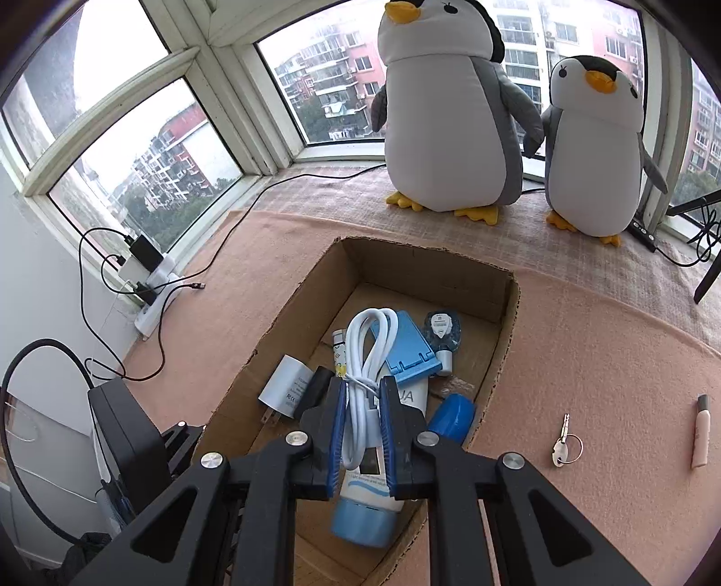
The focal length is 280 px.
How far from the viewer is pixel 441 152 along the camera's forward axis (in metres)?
0.258

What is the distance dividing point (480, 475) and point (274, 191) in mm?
573

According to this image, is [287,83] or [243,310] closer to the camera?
[243,310]

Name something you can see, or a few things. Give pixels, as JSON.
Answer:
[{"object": "coiled white cable", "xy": [366, 361]}, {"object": "cardboard box", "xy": [507, 316]}]

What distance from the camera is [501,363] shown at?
0.149 m

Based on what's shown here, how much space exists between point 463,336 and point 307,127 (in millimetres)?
550

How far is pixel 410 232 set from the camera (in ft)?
1.070

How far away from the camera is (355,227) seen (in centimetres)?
35.6

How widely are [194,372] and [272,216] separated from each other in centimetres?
28.5

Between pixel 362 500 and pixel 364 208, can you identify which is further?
pixel 364 208

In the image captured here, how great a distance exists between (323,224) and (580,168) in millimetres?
339

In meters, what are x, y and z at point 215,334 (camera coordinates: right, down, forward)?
(-0.194, 0.029, 0.333)

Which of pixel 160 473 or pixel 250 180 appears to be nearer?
pixel 160 473

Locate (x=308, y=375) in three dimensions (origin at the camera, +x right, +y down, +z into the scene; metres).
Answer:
(-0.046, 0.054, 0.234)

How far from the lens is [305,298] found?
0.242 meters

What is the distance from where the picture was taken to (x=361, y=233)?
0.346m

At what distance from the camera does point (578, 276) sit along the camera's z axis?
0.738 feet

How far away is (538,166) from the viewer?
313 millimetres
